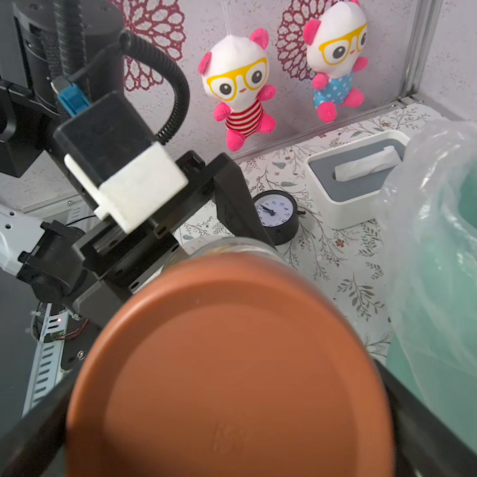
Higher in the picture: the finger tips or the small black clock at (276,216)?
the small black clock at (276,216)
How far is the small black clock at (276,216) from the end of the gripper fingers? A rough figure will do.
approximately 0.40 meters
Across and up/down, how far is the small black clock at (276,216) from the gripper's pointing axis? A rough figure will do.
right by 0.08 meters and down by 0.13 meters
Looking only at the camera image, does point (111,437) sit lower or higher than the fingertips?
lower
